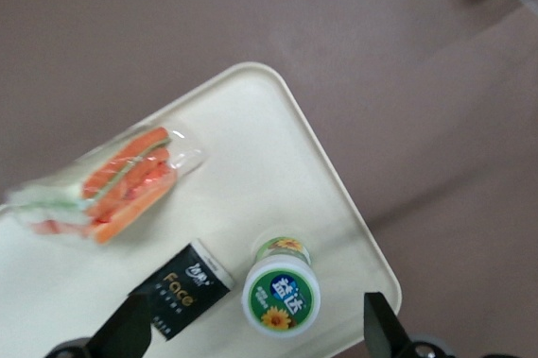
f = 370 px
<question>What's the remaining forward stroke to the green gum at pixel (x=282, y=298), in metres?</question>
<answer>0.087 metres.</answer>
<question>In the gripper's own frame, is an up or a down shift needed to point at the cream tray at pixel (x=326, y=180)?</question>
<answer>Up.</answer>
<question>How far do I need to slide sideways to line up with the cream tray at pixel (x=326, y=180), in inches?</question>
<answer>Right 1.9 inches.</answer>
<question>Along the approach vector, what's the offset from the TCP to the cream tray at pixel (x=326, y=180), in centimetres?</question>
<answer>17.5 centimetres.</answer>
